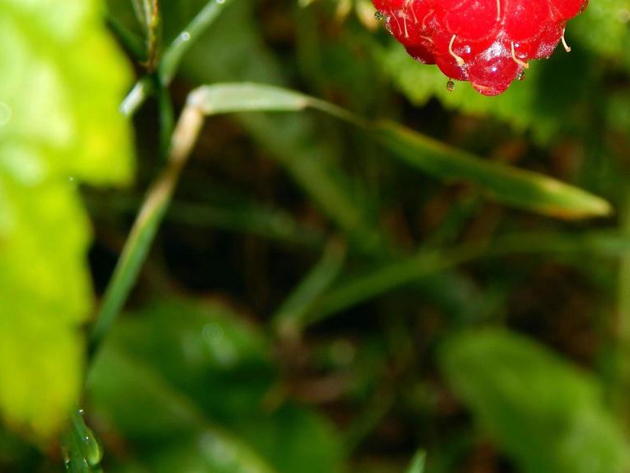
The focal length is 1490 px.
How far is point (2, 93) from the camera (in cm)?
7.5
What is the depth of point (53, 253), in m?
0.074
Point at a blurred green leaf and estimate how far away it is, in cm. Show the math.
Position in the image: (420, 151)
Endpoints: (196, 90), (609, 211)
Size in pixels = √((609 − 196)² + (211 − 90)²) = 430 px
Real size ≈ 3.7 cm
Distance from the camera = focal length × real size / size in pixels = 1490 × 3.7 / 430 = 12.8 cm
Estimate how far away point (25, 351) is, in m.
0.074
